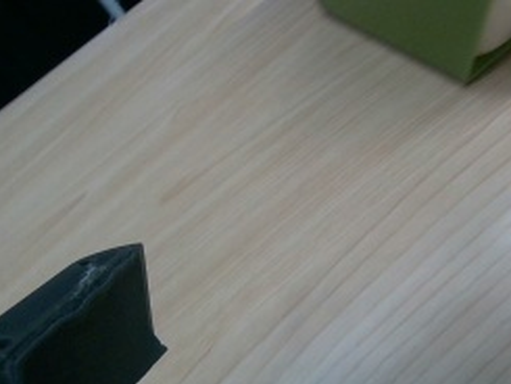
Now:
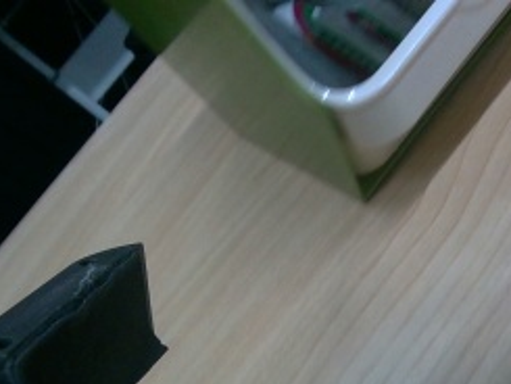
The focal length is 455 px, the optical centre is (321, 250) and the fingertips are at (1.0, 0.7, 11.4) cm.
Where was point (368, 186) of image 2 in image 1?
[476, 67]
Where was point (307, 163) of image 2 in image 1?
[404, 44]
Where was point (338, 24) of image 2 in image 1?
out of view
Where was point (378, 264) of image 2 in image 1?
[474, 140]
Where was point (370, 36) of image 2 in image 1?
out of view
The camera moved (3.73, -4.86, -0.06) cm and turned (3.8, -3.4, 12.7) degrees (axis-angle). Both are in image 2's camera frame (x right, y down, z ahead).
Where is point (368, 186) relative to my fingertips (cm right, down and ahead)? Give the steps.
Same point in image 1: (476, 67)
Lens distortion: small
Without the rotation = (476, 67) rotated by (-3.8, 3.4, -12.7) degrees = (461, 66)
Disparity in y = 66 − 186 = -120 px
Pixels from centre = 66 − 250 = -184 px
Depth = (focal length × move down − pixels from centre × move ahead) / disparity = (455 × (-4.86) − (-184) × (-0.06)) / (-120) = (-2211.3 − 11.04) / (-120) = -2222.34 / (-120) = 18.5 cm
Right of the camera = (x − centre x) × depth / focal length = (368 − 321) × 18.5 / 455 = 1.9 cm
Down from the camera = (y − centre y) × depth / focal length = (186 − 250) × 18.5 / 455 = -2.6 cm
Offset = (right, down, depth) − fingertips = (1.9, -2.6, 18.5) − (1.0, 0.7, 11.4) = (0.9, -3.3, 7.1) cm
If I closed now, would that point be between the fingertips? no
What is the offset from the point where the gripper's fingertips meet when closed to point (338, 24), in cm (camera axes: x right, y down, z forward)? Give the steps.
Same point in image 1: out of view, so can't triangulate
Depth ≈ 15.1 cm
Right of the camera = (x − centre x) × depth / focal length = (338 − 321) × 15.1 / 455 = 0.6 cm
Down from the camera = (y − centre y) × depth / focal length = (24 − 250) × 15.1 / 455 = -7.5 cm
Offset = (right, down, depth) − fingertips = (0.6, -7.5, 15.1) − (1.0, 0.7, 11.4) = (-0.4, -8.2, 3.7) cm
If I closed now, would that point be between the fingertips? no
